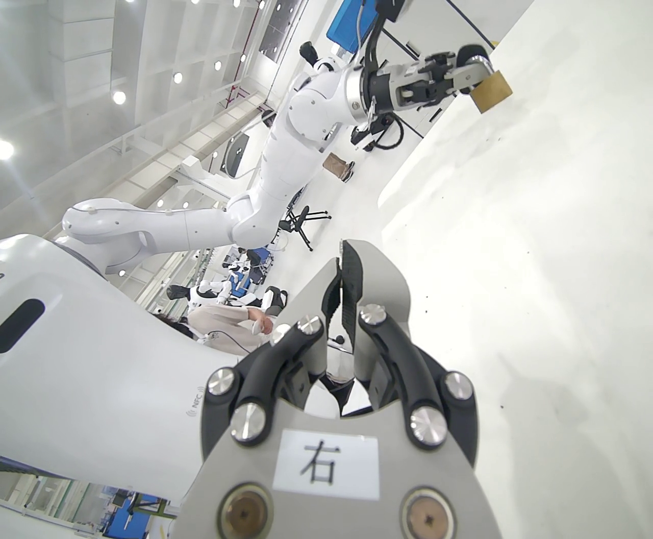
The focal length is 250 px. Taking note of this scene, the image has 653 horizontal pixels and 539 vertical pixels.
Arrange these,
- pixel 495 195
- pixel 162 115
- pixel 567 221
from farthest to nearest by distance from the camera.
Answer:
pixel 162 115
pixel 495 195
pixel 567 221

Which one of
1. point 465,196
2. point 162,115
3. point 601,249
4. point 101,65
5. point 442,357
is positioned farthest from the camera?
point 162,115

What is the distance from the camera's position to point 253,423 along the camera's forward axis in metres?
0.05

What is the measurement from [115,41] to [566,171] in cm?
455.6

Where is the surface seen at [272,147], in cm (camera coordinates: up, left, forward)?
(19.4, 9.9, 42.3)

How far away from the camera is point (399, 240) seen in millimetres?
421

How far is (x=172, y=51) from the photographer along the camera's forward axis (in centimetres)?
347.1

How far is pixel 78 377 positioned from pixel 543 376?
1.473ft

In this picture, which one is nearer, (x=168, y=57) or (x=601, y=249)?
(x=601, y=249)

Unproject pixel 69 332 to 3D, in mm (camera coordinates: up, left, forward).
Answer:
(-88, 312, 267)

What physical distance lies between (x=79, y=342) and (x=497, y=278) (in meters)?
0.47

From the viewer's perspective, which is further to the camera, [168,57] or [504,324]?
[168,57]

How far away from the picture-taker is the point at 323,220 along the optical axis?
4137 mm

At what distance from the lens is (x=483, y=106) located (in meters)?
0.30

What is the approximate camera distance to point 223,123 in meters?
5.12

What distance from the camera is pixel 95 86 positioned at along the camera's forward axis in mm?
2760

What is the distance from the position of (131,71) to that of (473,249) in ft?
15.67

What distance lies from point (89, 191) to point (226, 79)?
3459mm

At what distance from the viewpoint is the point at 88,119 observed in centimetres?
291.9

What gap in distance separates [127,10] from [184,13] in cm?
97.5

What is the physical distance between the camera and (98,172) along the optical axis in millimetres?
3477

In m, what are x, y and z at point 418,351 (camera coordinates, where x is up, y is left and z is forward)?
(-0.029, -0.028, 0.076)
